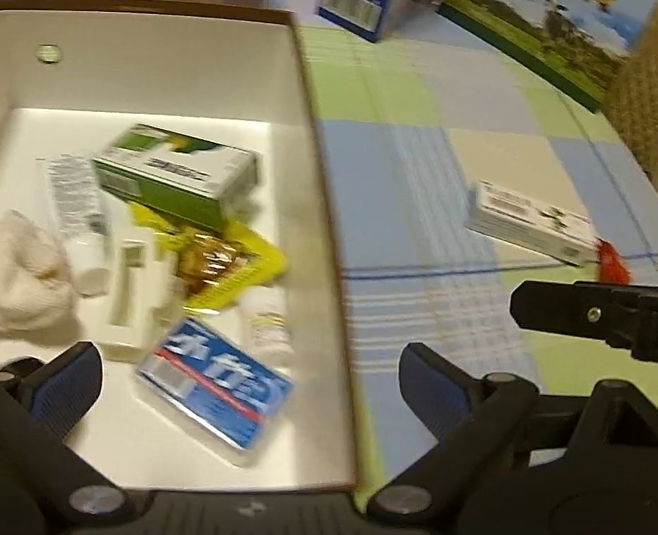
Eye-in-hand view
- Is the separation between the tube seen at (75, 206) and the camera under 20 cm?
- no
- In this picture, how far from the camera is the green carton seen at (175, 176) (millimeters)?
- The depth is 334 mm.
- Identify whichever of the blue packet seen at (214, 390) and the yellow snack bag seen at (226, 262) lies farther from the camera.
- The more distant is the yellow snack bag.
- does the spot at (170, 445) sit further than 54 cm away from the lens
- no
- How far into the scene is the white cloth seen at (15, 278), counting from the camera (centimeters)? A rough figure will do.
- Its depth is about 26 cm.
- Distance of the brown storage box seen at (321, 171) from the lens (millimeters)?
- I'd estimate 280 mm.
